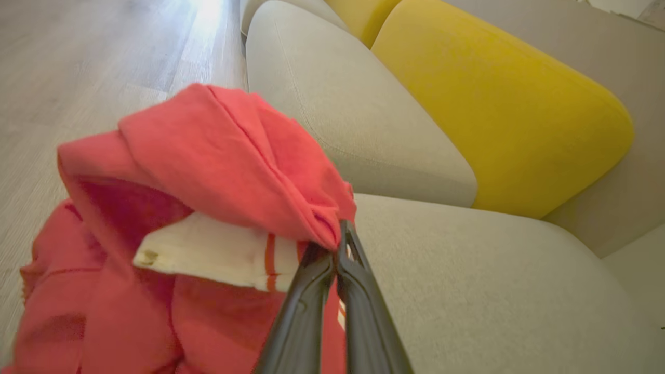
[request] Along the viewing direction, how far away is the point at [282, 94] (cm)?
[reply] Estimated at 64.2 cm.
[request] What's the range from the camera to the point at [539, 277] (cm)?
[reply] 41.7 cm, roughly.
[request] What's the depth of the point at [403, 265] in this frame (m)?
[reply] Maybe 0.301 m.
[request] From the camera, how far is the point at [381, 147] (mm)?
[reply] Its depth is about 545 mm.
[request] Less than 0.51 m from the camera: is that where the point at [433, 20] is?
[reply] No
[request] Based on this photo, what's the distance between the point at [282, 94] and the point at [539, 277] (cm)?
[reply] Roughly 64.0 cm in a straight line.
